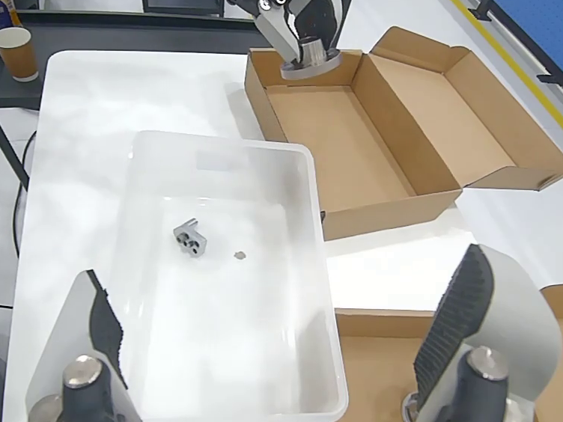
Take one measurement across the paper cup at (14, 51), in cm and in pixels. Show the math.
Physical span ≈ 12.0 cm
Endpoints: (9, 26), (20, 81)
Span in pixels = √((20 − 9)² + (81 − 26)²) = 56 px
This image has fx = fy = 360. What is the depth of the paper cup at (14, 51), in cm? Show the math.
Distance = focal length × physical span ÷ span in pixels = 360 × 12.0 ÷ 56 = 77.1 cm
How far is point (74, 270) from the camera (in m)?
0.376
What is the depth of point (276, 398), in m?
0.354
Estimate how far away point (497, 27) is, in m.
2.278
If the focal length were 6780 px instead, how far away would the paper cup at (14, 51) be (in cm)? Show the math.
Distance = focal length × physical span ÷ span in pixels = 6780 × 12.0 ÷ 56 = 1452.9 cm
